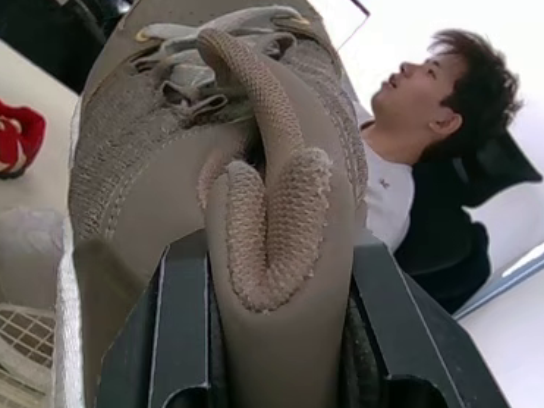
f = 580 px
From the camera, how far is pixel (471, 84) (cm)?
About 103.7 centimetres.

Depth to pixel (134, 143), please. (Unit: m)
Maybe 0.120 metres.

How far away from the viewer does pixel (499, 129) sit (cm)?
107.0 centimetres or so.

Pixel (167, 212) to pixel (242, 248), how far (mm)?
About 35 millimetres.

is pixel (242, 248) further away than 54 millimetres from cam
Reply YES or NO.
YES

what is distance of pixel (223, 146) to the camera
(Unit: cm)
It's roughly 10.5 centimetres from the lens.

